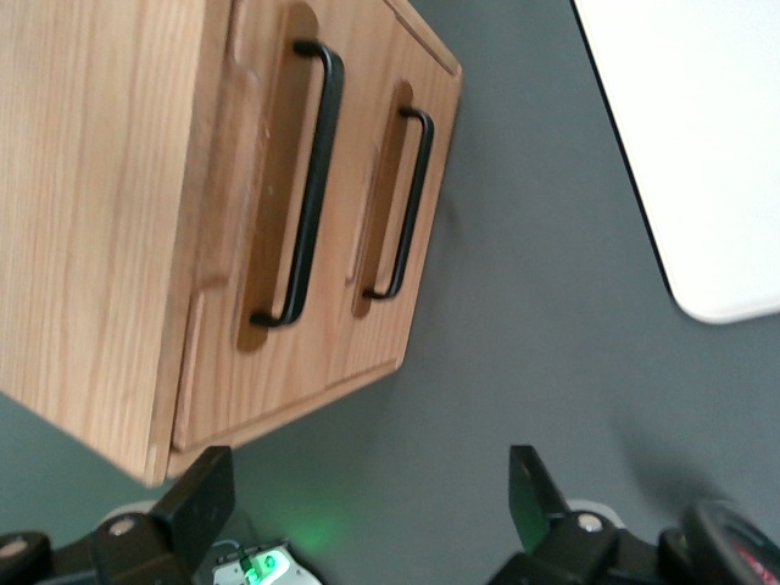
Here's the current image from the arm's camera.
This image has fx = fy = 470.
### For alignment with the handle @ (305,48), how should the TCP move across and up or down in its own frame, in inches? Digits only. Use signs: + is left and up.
[1.6, 6.9]

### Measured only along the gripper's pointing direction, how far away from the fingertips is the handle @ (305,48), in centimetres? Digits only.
12.8

